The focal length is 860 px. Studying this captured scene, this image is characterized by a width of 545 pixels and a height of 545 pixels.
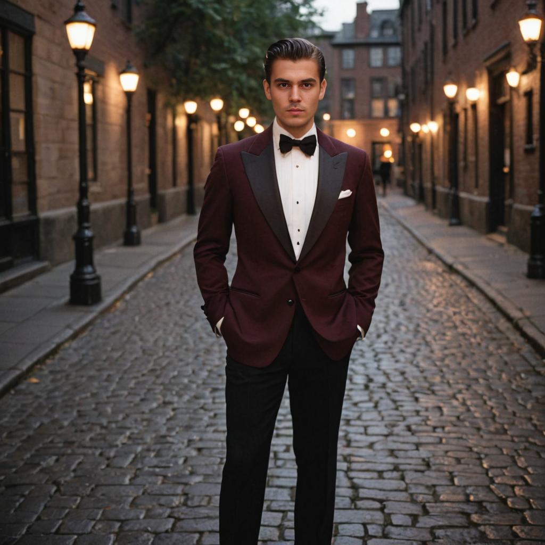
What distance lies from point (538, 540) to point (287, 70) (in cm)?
241

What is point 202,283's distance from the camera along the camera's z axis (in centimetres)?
319

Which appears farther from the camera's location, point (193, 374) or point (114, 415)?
point (193, 374)

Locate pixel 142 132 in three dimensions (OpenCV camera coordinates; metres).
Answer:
(-3.39, -3.64, 22.41)

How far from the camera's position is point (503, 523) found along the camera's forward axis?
13.5 feet

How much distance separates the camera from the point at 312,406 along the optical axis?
321 cm

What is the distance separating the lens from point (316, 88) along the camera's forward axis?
123 inches

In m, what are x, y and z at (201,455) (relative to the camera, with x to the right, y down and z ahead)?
(-0.42, 1.10, 5.16)

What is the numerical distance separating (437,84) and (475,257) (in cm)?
1694

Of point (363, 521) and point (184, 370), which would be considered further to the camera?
point (184, 370)

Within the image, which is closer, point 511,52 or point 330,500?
point 330,500

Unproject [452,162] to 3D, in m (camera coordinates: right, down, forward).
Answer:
(4.95, -3.03, 23.72)

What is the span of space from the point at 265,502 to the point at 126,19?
18.2 m

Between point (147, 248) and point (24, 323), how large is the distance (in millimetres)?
8332

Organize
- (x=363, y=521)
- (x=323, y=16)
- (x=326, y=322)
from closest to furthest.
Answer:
(x=326, y=322), (x=363, y=521), (x=323, y=16)

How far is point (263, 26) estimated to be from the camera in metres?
27.5

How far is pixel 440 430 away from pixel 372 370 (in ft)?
5.82

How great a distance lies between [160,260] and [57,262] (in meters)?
1.95

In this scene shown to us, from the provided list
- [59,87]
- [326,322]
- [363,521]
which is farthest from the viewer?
[59,87]

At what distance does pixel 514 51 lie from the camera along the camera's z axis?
1680 centimetres

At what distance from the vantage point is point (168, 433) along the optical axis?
5633 millimetres

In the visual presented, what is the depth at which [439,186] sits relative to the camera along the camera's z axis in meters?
29.4

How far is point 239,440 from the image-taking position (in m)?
3.10
